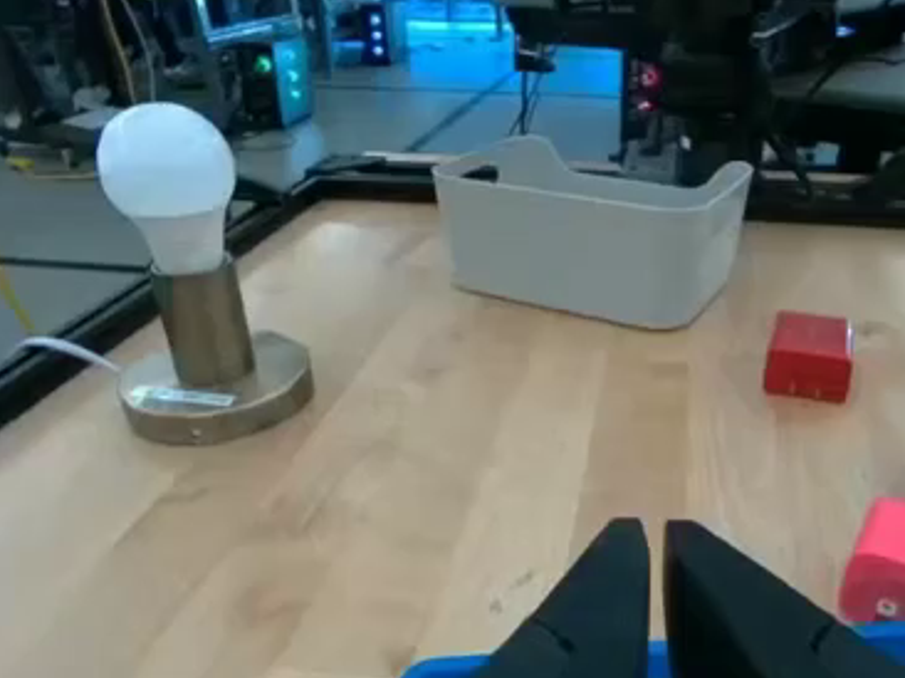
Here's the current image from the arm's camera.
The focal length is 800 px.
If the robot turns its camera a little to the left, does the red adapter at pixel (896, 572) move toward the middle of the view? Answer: no
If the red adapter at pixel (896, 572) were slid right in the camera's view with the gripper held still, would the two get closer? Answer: no
